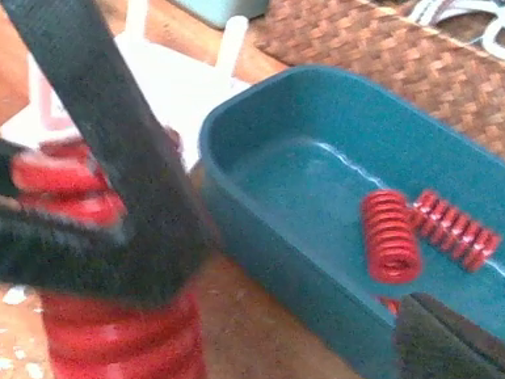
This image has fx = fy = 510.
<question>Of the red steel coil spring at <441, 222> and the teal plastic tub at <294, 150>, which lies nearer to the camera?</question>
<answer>the red steel coil spring</answer>
